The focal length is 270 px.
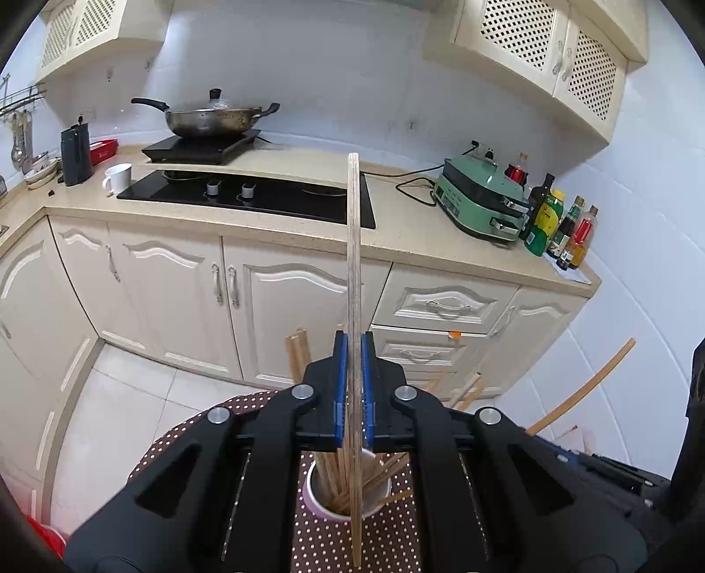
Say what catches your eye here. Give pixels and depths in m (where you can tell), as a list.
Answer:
- green cooker (480,199): 0.689 m
- brown polka-dot table (326,542)
- black hob (247,194): 0.617 m
- white mug (118,179)
- wok (207,117): 0.561 m
- white-and-pink cup (322,507)

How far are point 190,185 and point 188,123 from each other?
0.183 metres

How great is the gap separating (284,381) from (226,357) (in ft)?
0.776

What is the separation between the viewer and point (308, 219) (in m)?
0.620

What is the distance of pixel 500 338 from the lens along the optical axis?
32.63 inches

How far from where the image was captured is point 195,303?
2.295 ft

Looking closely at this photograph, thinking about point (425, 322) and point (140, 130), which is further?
point (140, 130)

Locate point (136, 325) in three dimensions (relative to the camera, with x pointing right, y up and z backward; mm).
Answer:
(-834, -202, -780)

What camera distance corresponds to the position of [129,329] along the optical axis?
31.30 inches

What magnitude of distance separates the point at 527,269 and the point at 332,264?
56.3cm

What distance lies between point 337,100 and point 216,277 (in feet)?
2.486

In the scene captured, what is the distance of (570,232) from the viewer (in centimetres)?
74.6

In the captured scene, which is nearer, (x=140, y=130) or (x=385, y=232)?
(x=385, y=232)

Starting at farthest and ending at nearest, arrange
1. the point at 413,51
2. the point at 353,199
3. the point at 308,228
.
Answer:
the point at 413,51 → the point at 308,228 → the point at 353,199

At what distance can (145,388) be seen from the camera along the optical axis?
0.848m

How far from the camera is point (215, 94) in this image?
61.3 centimetres

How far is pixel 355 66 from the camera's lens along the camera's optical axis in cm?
78.9

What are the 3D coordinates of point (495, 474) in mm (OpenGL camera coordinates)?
(34, -48, -45)
